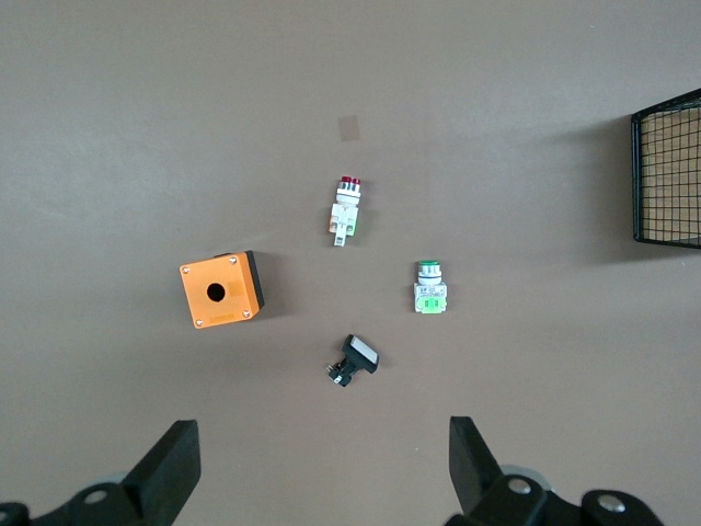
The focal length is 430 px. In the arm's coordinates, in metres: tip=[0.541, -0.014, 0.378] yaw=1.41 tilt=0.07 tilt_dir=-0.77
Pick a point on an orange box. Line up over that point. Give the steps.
Orange box: pixel (222, 284)
Where the gripper would land: (358, 271)
Error right in the picture: about -0.157 m
Error up in the picture: about -0.002 m
Picture right, in the arm's axes = (cos(yaw), sin(yaw)) = (cos(1.41), sin(1.41)) = (0.160, 0.987)
Picture up, in the arm's axes = (-sin(yaw), cos(yaw)) = (-0.987, 0.160)
Move = error right * picture right + error up * picture up = -0.157 * (0.160, 0.987) + (-0.002) * (-0.987, 0.160) = (-0.023, -0.155) m
Goal = tip + move = (0.541, -0.014) + (-0.023, -0.155) = (0.518, -0.169) m
Distance to move = sqrt((-0.023)^2 + (-0.155)^2) = 0.157 m
Lined up already (within 0.02 m)? 0.157 >= 0.02, so no
